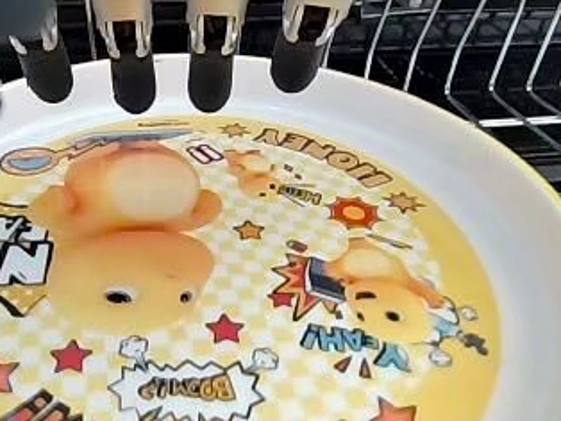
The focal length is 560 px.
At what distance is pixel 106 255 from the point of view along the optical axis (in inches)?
5.67

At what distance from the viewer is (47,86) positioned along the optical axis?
0.170 metres

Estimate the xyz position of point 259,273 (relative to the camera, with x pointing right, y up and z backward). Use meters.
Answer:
(-0.006, -0.017, -0.150)

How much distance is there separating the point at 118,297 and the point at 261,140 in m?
0.081

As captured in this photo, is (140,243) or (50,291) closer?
(50,291)

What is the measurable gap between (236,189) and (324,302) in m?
0.047

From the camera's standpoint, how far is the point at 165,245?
0.509 ft

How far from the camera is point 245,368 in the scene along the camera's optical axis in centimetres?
12.4

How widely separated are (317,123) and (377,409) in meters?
0.110

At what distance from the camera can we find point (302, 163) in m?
0.185

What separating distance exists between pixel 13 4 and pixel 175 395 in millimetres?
81

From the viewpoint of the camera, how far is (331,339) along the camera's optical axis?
0.443 feet

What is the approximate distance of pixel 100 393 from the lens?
0.105 metres

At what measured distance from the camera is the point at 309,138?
196 mm

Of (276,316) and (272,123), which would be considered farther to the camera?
(272,123)

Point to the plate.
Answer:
[245,380]

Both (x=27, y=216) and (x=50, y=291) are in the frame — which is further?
(x=27, y=216)

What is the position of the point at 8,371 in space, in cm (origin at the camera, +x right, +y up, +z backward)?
(-5.4, -3.3, -10.6)
